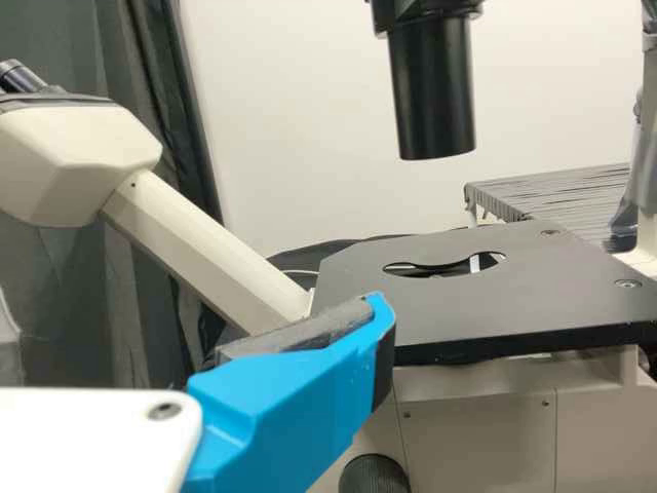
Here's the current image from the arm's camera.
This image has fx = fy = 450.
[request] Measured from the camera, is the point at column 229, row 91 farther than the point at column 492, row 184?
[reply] yes
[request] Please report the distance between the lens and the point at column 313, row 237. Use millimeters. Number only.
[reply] 1048
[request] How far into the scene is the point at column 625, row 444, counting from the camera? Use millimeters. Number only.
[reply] 265
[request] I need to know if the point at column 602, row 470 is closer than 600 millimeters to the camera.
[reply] yes
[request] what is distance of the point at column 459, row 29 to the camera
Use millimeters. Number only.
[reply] 236
